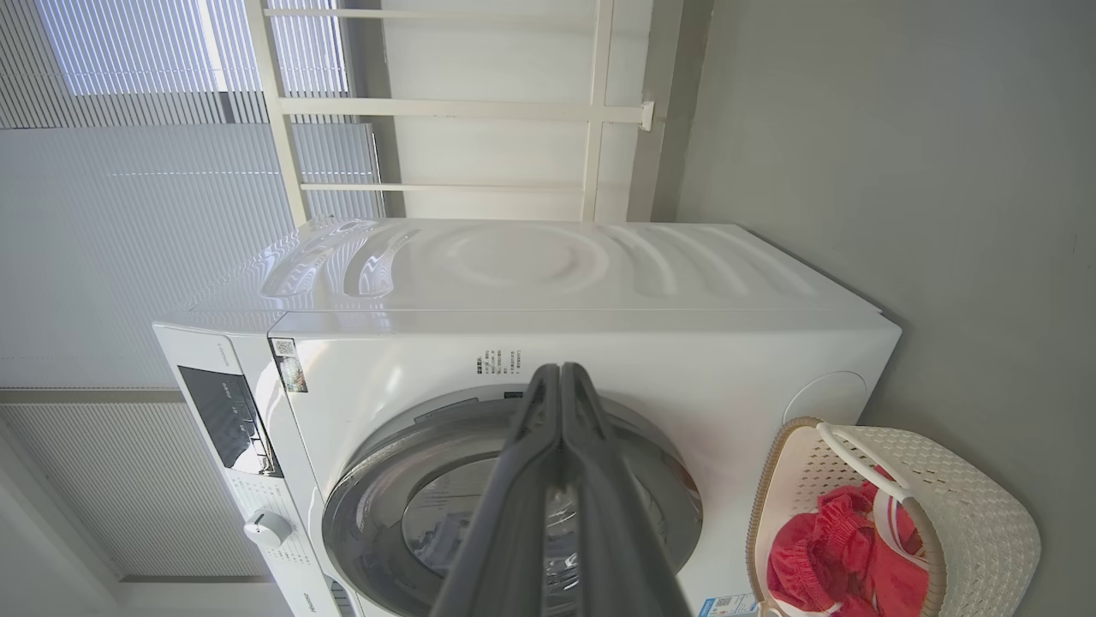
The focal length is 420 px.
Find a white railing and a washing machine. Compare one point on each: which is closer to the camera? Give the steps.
White railing: at (595, 114), depth ≈ 103.5 cm
Washing machine: at (355, 354), depth ≈ 40.4 cm
Compare the depths: 40.4 < 103.5
Closer: washing machine
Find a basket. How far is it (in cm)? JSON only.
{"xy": [976, 525], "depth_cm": 30.6}
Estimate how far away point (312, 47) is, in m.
1.011
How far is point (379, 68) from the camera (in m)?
1.045
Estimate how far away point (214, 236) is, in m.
1.201
